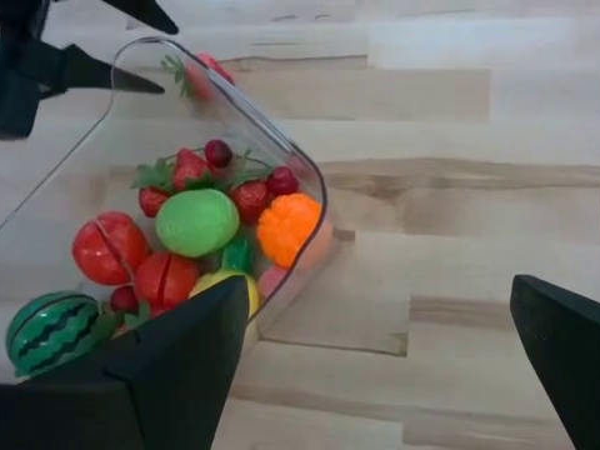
### Suppose the robot wants the red tomato at (109, 244) dead centre in its view. Should it rotate the camera right or left?
left

### Answer false or true: the striped watermelon is to the left of the lime-green fruit at (198, 214).
true

### If the lime-green fruit at (198, 214) were slid straight toward the striped watermelon, would it move right or left across the image?
left

